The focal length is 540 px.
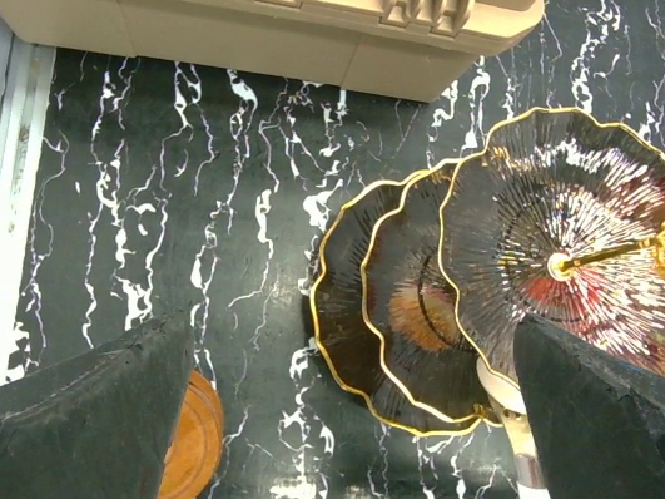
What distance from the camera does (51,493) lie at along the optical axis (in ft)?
0.273

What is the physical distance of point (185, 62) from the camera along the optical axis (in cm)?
53.9

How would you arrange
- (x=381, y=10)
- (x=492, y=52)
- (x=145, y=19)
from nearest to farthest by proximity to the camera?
1. (x=381, y=10)
2. (x=492, y=52)
3. (x=145, y=19)

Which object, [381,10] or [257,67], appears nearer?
[381,10]

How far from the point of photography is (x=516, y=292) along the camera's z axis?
0.280 m

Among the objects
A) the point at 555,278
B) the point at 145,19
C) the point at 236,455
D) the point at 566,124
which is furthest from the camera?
the point at 236,455

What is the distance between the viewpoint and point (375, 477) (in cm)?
50.5

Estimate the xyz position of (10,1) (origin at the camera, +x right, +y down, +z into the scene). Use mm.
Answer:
(-257, -198, 442)

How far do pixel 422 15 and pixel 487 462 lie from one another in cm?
41.2

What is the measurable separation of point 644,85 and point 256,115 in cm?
47.0

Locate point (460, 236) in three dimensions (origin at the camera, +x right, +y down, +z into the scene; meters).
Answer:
(0.067, -0.007, 0.282)

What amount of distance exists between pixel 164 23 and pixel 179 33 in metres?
0.017

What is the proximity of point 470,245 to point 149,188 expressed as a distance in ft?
1.125

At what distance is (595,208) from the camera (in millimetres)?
293

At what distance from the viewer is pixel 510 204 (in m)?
0.290

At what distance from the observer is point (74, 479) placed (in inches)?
3.52

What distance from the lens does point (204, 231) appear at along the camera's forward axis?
0.518m

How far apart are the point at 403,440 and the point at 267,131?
331mm

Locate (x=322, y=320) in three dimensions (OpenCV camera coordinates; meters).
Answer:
(-0.008, 0.064, 0.492)

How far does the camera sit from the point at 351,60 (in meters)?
0.496

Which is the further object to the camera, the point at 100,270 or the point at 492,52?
the point at 100,270

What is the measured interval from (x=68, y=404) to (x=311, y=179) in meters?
0.468
